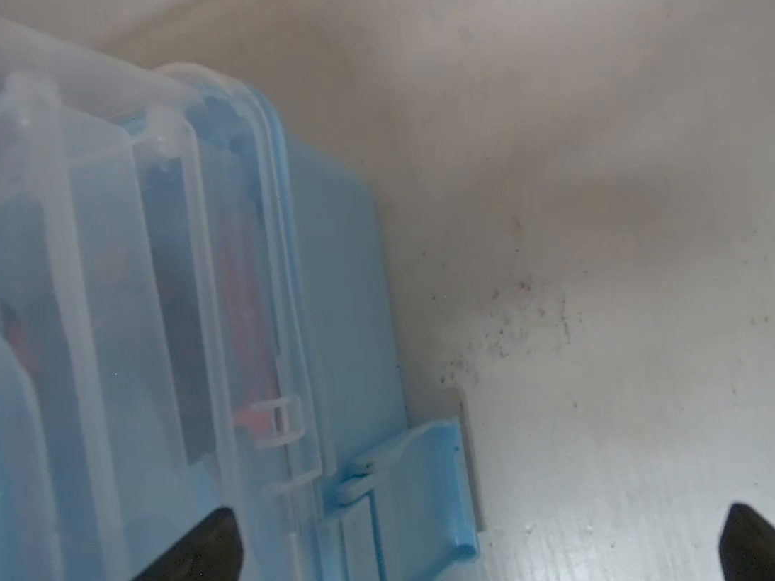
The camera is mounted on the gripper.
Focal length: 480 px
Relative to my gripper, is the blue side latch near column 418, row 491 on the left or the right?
Left.
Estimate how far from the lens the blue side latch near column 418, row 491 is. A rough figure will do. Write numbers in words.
Seventeen centimetres.
